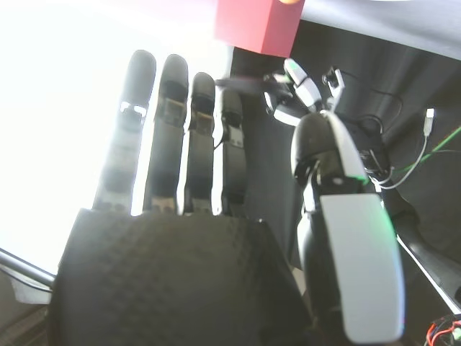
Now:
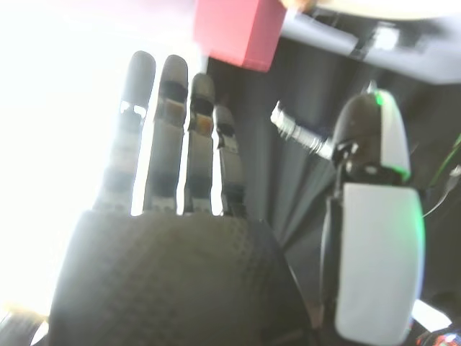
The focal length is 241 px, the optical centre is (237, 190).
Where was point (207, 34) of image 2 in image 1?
[226, 31]
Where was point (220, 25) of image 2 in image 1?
[238, 22]
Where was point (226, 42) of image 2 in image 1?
[244, 37]
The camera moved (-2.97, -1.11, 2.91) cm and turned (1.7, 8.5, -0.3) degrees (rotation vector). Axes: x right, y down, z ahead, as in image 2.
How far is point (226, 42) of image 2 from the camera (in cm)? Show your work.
In image 1: (244, 37)
Lens distortion: small
Without the rotation = (244, 37) rotated by (-1.7, -8.5, 0.3) degrees = (209, 46)
Shift in x = 209 - 226 = -17 px
Pixels from centre = 209 - 237 = -28 px
Depth = (focal length × move right - pixels from centre × move ahead) / shift = (241 × (-2.97) - (-28) × 2.91) / (-17) = (-715.77 - (-81.48)) / (-17) = -634.29 / (-17) = 37.3 cm
